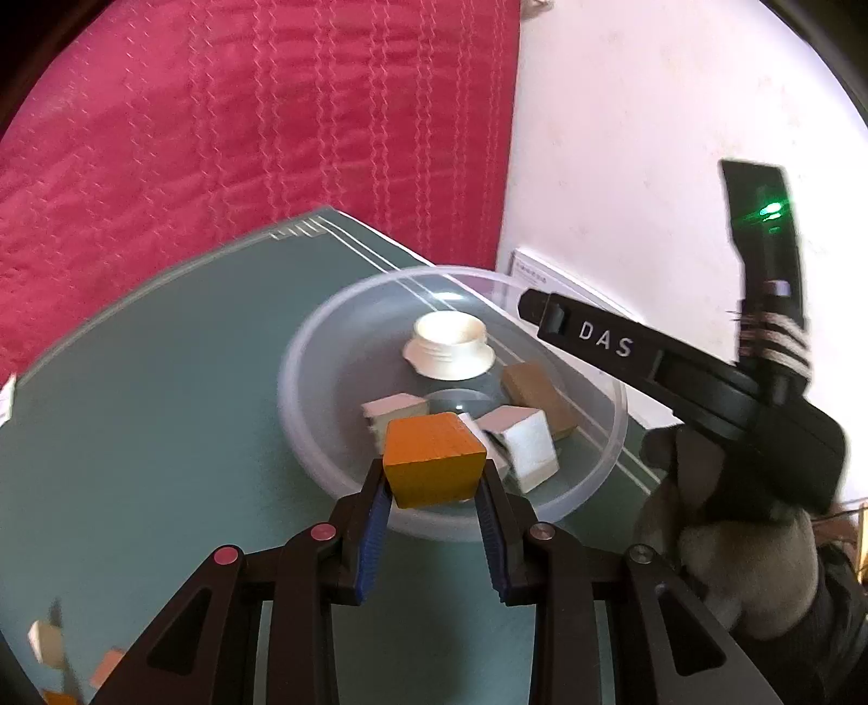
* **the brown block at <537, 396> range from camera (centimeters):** 21
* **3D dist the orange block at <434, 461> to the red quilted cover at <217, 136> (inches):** 21
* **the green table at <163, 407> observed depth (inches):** 8
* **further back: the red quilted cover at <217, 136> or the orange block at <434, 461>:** red quilted cover
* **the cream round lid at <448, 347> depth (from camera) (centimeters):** 22
